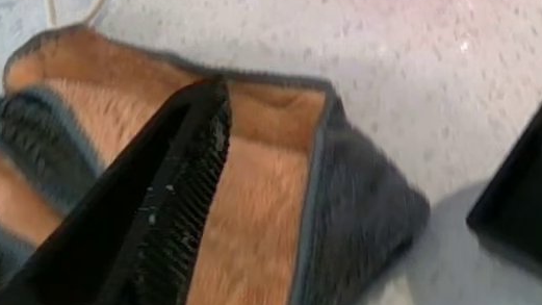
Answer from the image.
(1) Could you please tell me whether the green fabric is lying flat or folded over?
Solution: It's orange-brown and grey, and folded over.
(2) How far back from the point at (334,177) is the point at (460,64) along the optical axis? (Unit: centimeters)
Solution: around 5.4 centimeters
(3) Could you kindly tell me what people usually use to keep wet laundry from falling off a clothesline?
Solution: Clothespins.
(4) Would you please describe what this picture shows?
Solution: A fuzzy orange-brown and dark grey piece of fabric lies folded on a pale speckled surface, with a black ridged gripper finger in front of it and another black shape at the right edge.
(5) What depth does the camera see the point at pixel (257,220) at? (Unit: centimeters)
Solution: around 21.0 centimeters
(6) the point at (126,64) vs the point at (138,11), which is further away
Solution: the point at (138,11)
